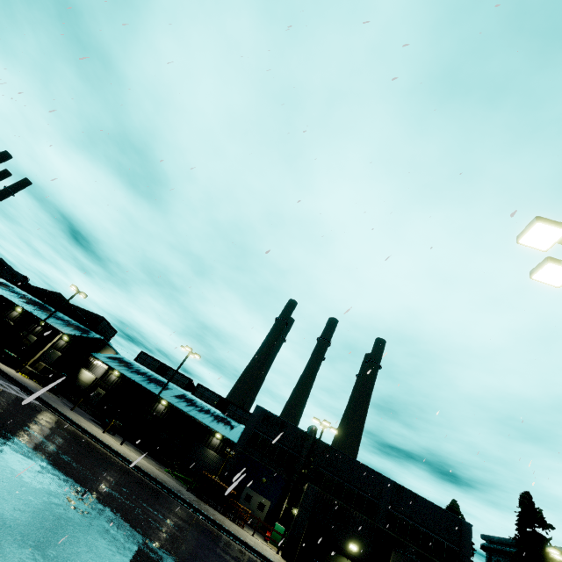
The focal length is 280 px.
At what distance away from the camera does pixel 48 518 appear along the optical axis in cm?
707

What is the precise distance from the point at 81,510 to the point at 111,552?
209 centimetres

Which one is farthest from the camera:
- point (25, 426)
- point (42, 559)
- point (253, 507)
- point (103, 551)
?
point (253, 507)

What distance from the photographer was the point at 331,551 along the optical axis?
69.3 feet

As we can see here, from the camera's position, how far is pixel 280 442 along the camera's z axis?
32250mm

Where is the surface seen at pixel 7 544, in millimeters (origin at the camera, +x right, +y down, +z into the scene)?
(-5179, 4996, 5320)

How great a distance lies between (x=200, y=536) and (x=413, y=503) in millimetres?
25661

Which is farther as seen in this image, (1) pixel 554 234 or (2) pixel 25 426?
(2) pixel 25 426

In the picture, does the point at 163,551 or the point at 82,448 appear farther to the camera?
the point at 82,448

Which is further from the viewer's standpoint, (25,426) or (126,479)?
(126,479)

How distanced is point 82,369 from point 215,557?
36896 millimetres

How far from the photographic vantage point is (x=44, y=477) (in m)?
9.27

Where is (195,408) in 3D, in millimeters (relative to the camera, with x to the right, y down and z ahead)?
(-11464, 17108, 37625)

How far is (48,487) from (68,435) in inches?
426

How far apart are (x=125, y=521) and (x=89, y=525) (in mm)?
2459

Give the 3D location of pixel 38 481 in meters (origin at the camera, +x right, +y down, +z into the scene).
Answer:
(-7.50, 6.20, 8.68)

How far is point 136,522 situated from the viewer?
10.5m

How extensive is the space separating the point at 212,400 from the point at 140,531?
120 feet

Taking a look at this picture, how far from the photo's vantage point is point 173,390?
40.7 m

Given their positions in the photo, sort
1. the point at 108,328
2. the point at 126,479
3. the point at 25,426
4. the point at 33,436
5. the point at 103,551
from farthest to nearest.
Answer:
the point at 108,328, the point at 126,479, the point at 25,426, the point at 33,436, the point at 103,551

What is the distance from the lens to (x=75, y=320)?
4194cm

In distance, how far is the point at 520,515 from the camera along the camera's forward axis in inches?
1005

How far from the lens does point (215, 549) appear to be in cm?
1354
